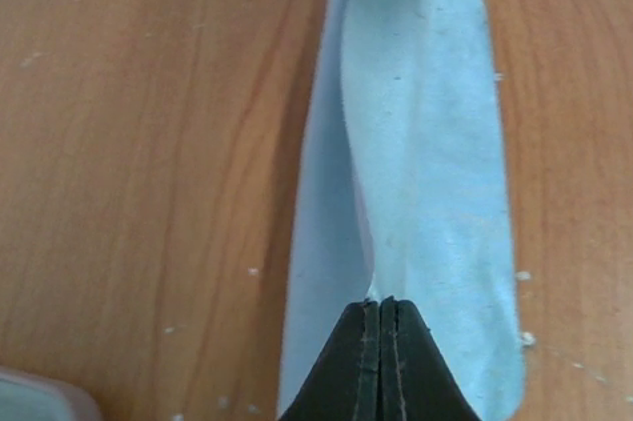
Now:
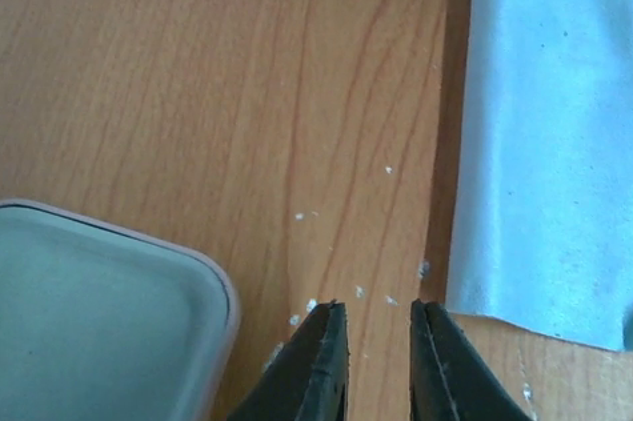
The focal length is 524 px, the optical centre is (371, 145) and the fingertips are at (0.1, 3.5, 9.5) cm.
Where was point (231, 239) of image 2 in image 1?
[106, 360]
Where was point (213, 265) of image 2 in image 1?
[78, 394]
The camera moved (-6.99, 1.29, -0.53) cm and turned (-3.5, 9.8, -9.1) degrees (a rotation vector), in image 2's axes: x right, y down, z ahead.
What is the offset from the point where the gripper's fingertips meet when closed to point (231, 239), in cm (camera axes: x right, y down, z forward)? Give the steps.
In image 1: (106, 360)
Lens distortion: small
Without the rotation = (106, 360) rotated by (3.5, -9.8, 9.1) degrees = (-43, 290)
Disparity in x = -43 - 231 = -274 px
Pixels from centre = -43 - 371 = -414 px
Depth = (focal length · move right - pixels from centre · move ahead) / disparity = (524 · (-6.99) - (-414) · (-0.53)) / (-274) = (-3662.76 - 219.42) / (-274) = -3882.18 / (-274) = 14.2 cm
Right of the camera = (x - centre x) · depth / focal length = (231 - 371) · 14.2 / 524 = -3.8 cm
Down from the camera = (y - centre y) · depth / focal length = (239 - 145) · 14.2 / 524 = 2.5 cm
From the fingertips = (right, down, depth) - fingertips = (-3.8, 2.5, 14.2) - (0.1, 3.5, 9.5) = (-3.9, -1.0, 4.7) cm
Would the fingertips close on that exact spot? no
